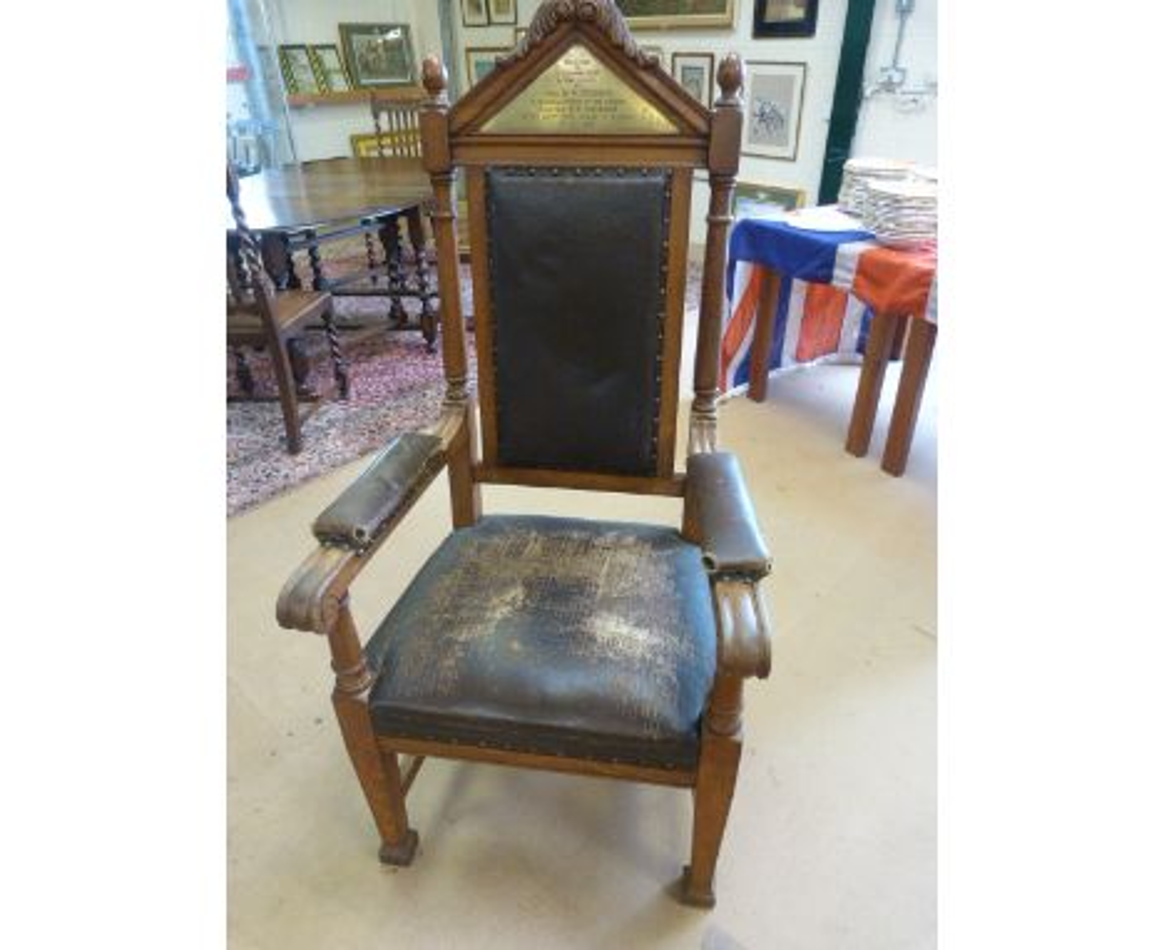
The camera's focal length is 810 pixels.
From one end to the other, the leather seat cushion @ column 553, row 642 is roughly 0.54 meters.
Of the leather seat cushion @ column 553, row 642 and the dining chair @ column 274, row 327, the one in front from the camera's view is the leather seat cushion.
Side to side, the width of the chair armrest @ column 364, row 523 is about 0.09 meters.
